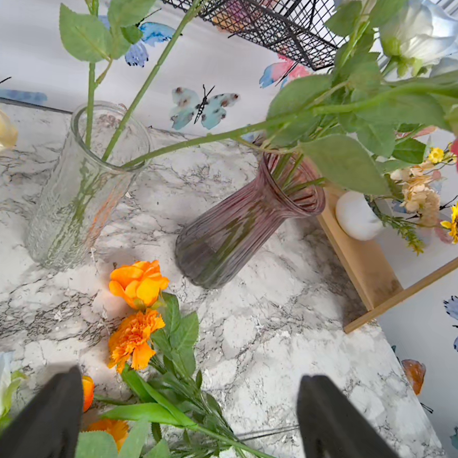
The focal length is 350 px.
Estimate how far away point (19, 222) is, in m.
0.426
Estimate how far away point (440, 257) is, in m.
0.694
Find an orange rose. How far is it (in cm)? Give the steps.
Pixel: (138, 282)
Edges: (114, 294), (165, 277)
Size in pixels = √((165 − 114)² + (294 − 277)²) = 54 px
True size ≈ 6.6 cm
Distance from the camera = focal length × true size ÷ size in pixels = 350 × 6.6 ÷ 54 = 42.8 cm
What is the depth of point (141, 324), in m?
0.393
